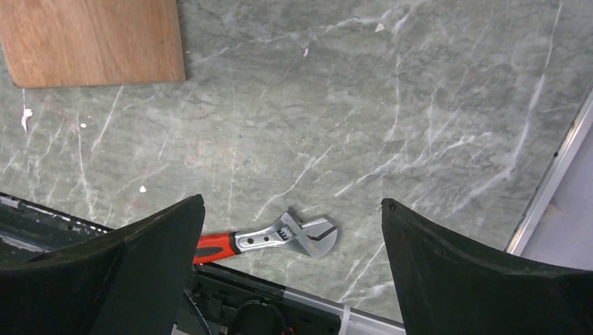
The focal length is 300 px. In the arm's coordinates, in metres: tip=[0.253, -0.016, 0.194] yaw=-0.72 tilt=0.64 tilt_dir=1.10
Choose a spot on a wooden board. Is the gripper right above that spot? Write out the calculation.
Wooden board: pixel (79, 42)
Going straight down, the gripper lands at: (328, 140)
Offset right in the picture: about -0.276 m
Offset up in the picture: about 0.105 m
Picture right, in the arm's axes = (cos(yaw), sin(yaw)) = (cos(-0.72), sin(-0.72)) = (0.752, -0.659)
Picture up, in the arm's axes = (-sin(yaw), cos(yaw)) = (0.659, 0.752)
Move = offset right * picture right + offset up * picture up = -0.276 * (0.752, -0.659) + 0.105 * (0.659, 0.752) = (-0.138, 0.261) m
New position = tip + move = (0.253, -0.016) + (-0.138, 0.261) = (0.115, 0.245) m
Length of the move = sqrt((-0.138)^2 + 0.261^2) = 0.295 m
Lined up (within 0.02 m)? 0.295 >= 0.02, so no
